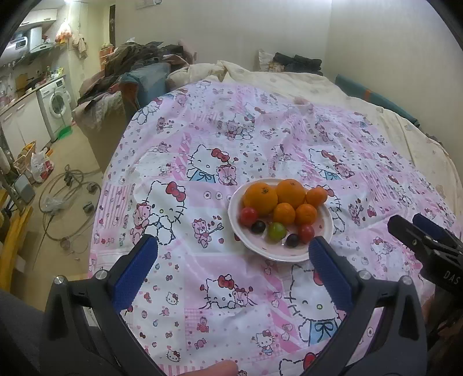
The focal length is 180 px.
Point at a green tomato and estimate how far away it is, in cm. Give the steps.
Pixel: (277, 231)
Edge pixels: (277, 222), (277, 241)
Apparent size = 241 - 222 = 19 px
Physical size: about 3.2 cm
Depth = focal length * physical size / apparent size = 180 * 3.2 / 19 = 30.3 cm
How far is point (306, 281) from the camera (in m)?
0.235
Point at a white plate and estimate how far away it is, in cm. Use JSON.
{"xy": [274, 251], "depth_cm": 26.8}
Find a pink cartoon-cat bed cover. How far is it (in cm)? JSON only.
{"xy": [211, 302], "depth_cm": 20.0}
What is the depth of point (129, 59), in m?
0.586
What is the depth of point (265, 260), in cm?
26.4
